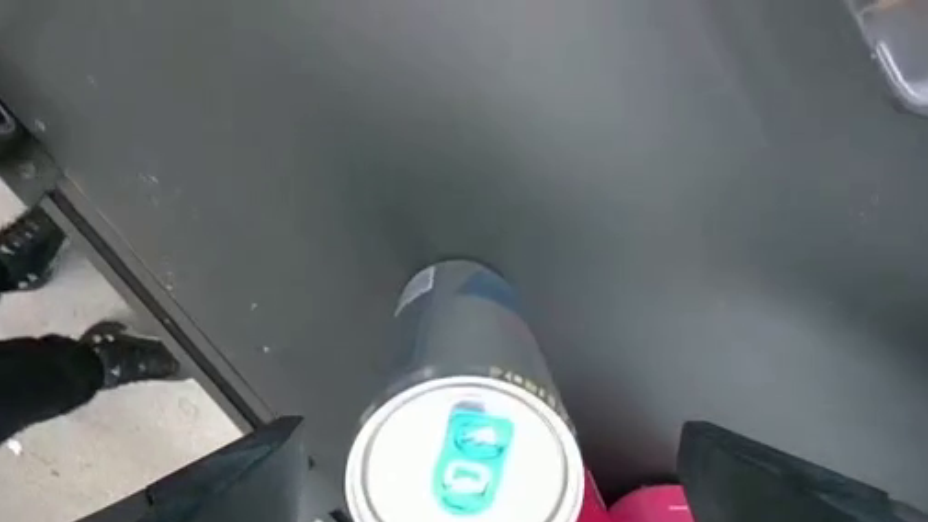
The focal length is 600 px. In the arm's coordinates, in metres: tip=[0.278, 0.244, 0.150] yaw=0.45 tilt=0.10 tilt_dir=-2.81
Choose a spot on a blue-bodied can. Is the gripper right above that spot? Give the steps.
Blue-bodied can: pixel (464, 486)
Where the gripper would land: (498, 377)
Offset right in the picture ≈ -0.006 m
Offset up in the picture ≈ -0.025 m
Picture right, in the arm's axes = (cos(yaw), sin(yaw)) = (cos(0.45), sin(0.45)) = (0.900, 0.435)
Picture up, in the arm's axes = (-sin(yaw), cos(yaw)) = (-0.435, 0.900)
Move = offset right × picture right + offset up × picture up = -0.006 × (0.900, 0.435) + (-0.025) × (-0.435, 0.900) = (0.005, -0.025) m
New position = tip + move = (0.278, 0.244) + (0.005, -0.025) = (0.283, 0.219) m
Distance to move = √(0.005² + (-0.025)²) = 0.025 m
Lined up (within 0.02 m)? 0.025 ≥ 0.02, so no
